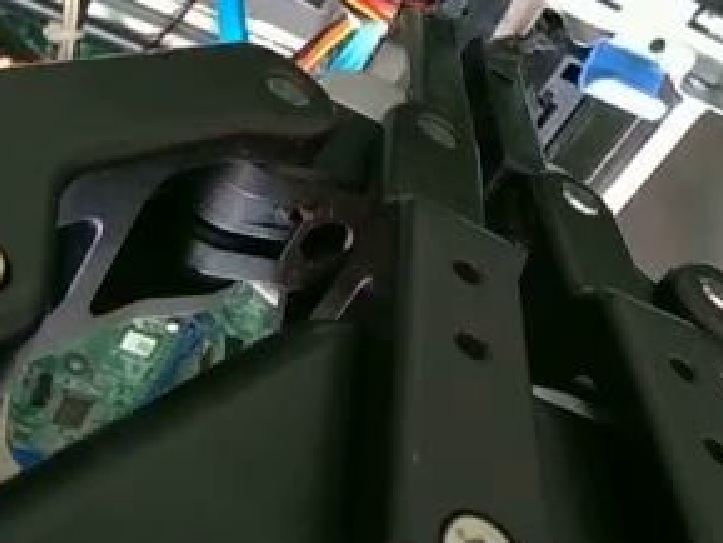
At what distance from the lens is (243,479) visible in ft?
0.234

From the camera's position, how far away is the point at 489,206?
0.132 meters

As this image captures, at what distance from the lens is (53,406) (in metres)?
0.460

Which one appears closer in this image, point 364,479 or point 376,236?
point 364,479

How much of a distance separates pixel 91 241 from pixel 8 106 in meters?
0.016

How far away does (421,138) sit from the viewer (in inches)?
4.59

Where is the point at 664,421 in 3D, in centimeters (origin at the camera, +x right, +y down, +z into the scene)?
(2.6, 1.3, 8.6)

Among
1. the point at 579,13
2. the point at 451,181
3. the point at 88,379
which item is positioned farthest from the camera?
the point at 88,379

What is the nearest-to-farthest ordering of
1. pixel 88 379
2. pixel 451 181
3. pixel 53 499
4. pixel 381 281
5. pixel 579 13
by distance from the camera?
1. pixel 53 499
2. pixel 381 281
3. pixel 451 181
4. pixel 579 13
5. pixel 88 379

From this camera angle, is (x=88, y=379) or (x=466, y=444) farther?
(x=88, y=379)

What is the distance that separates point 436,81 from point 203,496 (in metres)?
0.080

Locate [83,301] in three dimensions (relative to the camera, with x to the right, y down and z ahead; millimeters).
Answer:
(-29, 3, 104)

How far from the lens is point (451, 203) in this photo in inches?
4.31

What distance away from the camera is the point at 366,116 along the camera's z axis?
13.4cm

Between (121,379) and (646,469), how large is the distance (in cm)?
39.1

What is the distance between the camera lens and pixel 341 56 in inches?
10.93

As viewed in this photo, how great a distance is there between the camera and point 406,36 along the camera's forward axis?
150 mm

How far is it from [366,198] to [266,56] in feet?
0.067

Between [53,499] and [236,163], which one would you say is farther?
[236,163]

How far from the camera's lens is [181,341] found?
42.5cm

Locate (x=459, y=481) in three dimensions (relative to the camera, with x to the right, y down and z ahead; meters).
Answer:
(0.007, 0.014, 0.070)

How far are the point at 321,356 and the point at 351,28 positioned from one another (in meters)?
0.200

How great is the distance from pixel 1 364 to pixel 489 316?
4.1 centimetres
